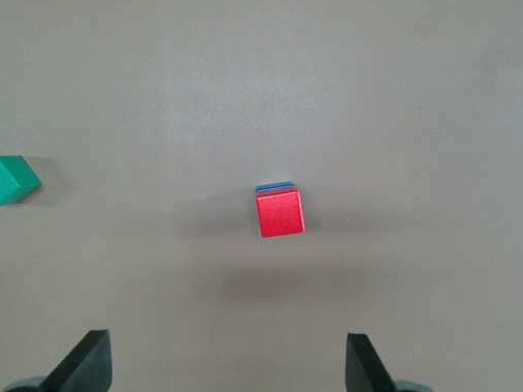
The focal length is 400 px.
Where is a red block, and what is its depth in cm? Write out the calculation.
Position in the image: (280, 207)
Opposite edges: (277, 190), (283, 235)
Span in pixels = sqrt((283 - 277)**2 + (235 - 190)**2) = 45 px
Actual span ~ 5.2 cm
Depth = focal length * actual span / span in pixels = 400 * 5.2 / 45 = 46.2 cm
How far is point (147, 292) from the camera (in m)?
0.57
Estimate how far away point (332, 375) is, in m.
0.58
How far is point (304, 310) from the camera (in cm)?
57.3
